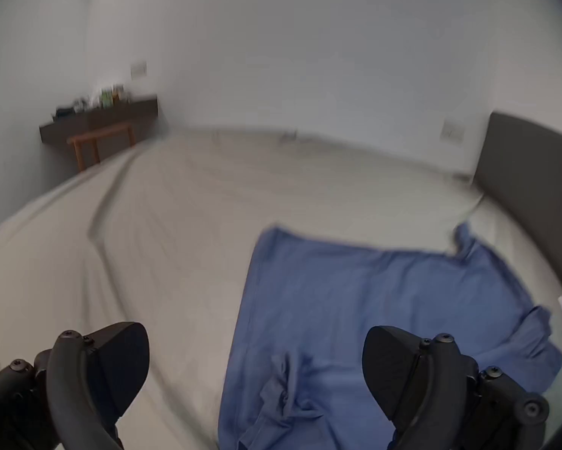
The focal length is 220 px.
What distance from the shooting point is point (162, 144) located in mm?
951

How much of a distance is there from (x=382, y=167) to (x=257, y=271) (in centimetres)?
84.2

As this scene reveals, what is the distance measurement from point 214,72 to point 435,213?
1.388 meters

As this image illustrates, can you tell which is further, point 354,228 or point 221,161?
point 221,161

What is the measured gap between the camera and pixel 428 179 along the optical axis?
89.8 centimetres

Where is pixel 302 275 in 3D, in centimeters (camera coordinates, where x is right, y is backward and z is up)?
(3.6, -34.2, -8.2)

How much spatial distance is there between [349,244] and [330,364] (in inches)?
9.72

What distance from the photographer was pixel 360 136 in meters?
1.168

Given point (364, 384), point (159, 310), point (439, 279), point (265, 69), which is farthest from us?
point (265, 69)

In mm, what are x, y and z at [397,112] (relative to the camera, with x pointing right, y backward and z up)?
(694, -1038, 643)

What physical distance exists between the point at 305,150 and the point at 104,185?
840 millimetres

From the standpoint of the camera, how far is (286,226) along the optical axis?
44.9cm

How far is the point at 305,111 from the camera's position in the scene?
1.154m

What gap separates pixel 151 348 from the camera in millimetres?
202

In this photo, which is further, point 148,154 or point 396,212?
point 148,154

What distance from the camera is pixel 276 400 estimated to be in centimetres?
18.2

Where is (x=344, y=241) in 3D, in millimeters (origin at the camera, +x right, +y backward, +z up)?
(129, -428, -33)

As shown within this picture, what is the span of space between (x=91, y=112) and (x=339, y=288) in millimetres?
1418

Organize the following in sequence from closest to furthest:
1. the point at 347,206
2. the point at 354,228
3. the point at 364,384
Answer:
1. the point at 364,384
2. the point at 354,228
3. the point at 347,206

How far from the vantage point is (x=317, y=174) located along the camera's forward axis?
72.2 centimetres

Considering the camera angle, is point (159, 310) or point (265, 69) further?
point (265, 69)

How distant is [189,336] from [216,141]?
38.48 inches

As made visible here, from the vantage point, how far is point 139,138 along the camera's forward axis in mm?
1428
